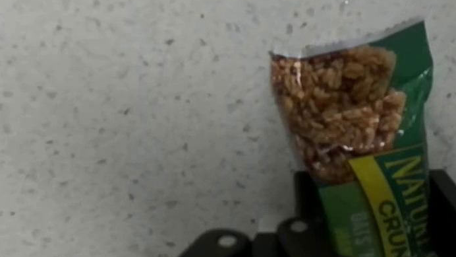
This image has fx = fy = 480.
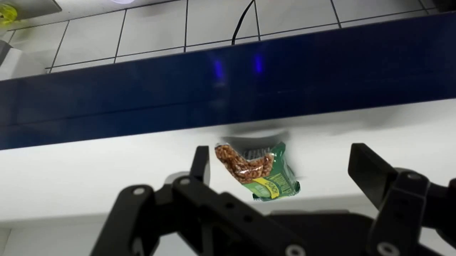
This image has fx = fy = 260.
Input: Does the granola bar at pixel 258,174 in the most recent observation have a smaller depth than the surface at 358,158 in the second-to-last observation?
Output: No
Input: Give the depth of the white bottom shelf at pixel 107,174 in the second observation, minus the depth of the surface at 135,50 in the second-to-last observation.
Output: 9 cm
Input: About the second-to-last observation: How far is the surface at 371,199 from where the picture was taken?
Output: 14 cm
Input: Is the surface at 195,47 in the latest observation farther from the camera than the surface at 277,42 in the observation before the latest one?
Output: Yes
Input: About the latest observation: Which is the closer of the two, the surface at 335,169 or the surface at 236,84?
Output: The surface at 236,84
